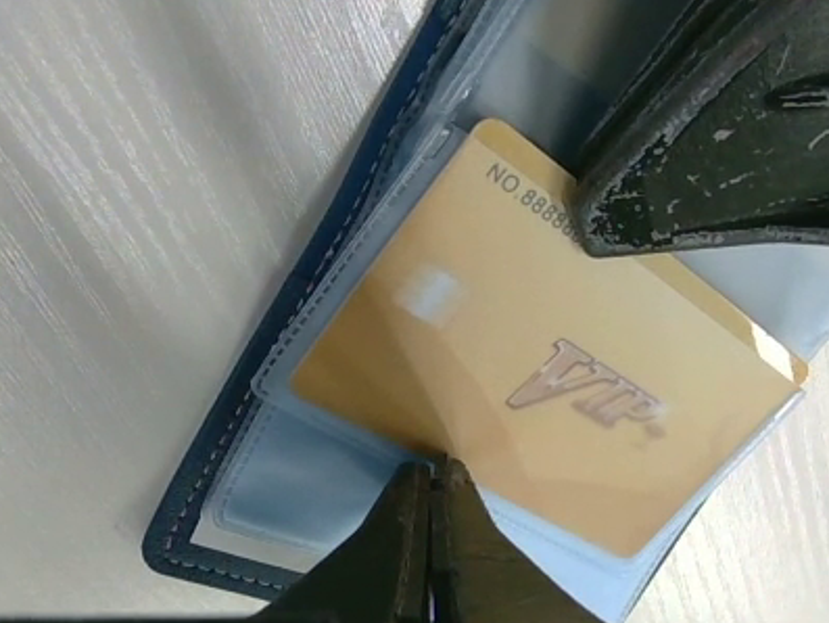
### Which way is the gold card from the fingertips, left or right, and how far?
2.9 centimeters to the right

